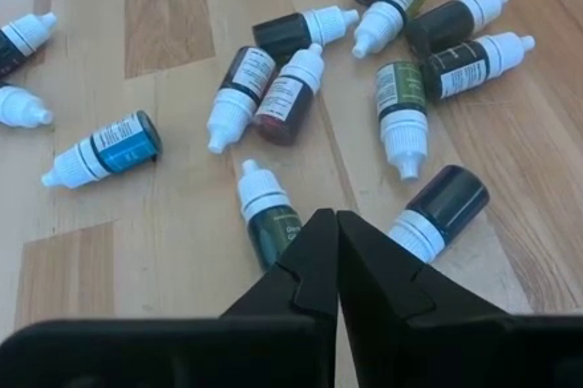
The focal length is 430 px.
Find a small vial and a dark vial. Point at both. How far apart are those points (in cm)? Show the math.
Small vial: pixel (125, 144), depth: about 17.2 cm
Dark vial: pixel (444, 207), depth: about 14.1 cm
Difference across the image: about 11.8 cm
Depth difference = 17.2 - 14.1 = 3.1 cm
Distance = sqrt(difference across the image^2 + depth difference^2) = sqrt(11.8^2 + 3.1^2) = 12.2 cm
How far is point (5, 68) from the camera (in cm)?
21.7
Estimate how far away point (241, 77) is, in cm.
17.8
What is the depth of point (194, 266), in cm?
16.0
